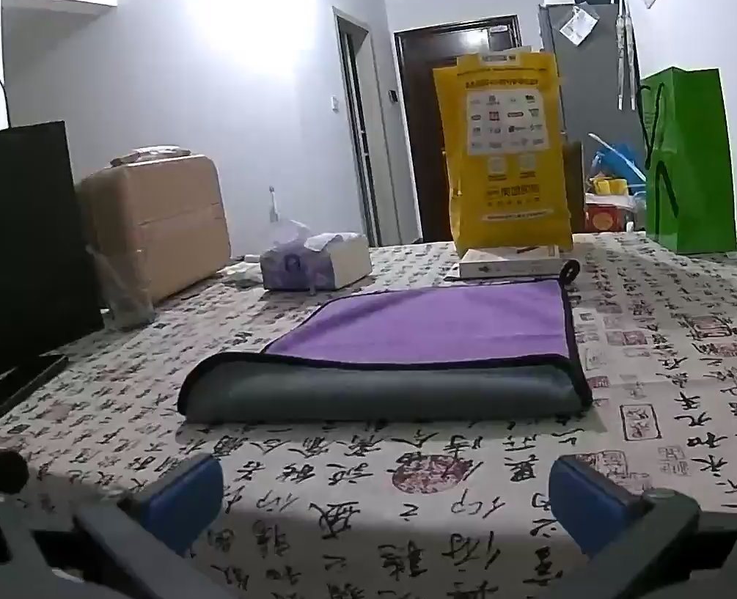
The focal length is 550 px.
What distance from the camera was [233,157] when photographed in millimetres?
3281

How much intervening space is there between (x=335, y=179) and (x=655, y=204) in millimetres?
2998

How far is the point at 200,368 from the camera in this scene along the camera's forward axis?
0.403 m

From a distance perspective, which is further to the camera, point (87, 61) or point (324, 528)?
point (87, 61)

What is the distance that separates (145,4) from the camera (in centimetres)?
319.7

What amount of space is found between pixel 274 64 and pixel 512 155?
2737 mm

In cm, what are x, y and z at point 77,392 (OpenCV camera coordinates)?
(-30.3, 9.2, 50.3)

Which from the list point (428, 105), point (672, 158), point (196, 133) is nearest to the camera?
point (672, 158)

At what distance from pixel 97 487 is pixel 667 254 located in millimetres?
742

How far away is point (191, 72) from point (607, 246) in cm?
319.7

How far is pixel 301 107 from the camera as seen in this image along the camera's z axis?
3150mm

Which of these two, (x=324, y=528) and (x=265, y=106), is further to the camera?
(x=265, y=106)

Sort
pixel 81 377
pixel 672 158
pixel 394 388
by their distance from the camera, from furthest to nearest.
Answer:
pixel 672 158, pixel 81 377, pixel 394 388

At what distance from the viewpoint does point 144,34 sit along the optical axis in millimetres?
3253

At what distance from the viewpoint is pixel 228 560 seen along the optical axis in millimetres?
284

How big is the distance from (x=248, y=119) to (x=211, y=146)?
1.029 feet

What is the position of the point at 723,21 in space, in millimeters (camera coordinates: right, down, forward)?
(1056, -865, 1233)

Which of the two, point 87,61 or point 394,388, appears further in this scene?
point 87,61

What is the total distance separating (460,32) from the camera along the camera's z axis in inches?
184.30

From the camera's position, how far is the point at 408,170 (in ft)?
16.821

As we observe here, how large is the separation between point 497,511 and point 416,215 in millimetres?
5075

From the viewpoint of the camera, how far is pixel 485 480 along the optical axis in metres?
0.274

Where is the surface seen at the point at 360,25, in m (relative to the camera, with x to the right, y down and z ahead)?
(-0.084, -2.305, 4.172)
